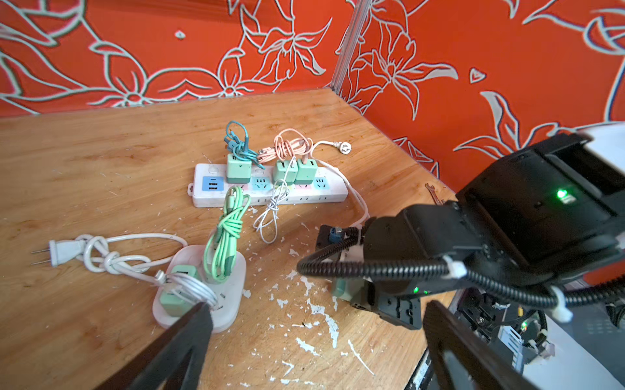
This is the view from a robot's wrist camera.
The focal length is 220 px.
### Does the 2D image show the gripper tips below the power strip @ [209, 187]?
yes

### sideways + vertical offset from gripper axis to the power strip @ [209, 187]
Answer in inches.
left 7.4 / down 3.4

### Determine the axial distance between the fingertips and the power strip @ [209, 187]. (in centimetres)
28.8

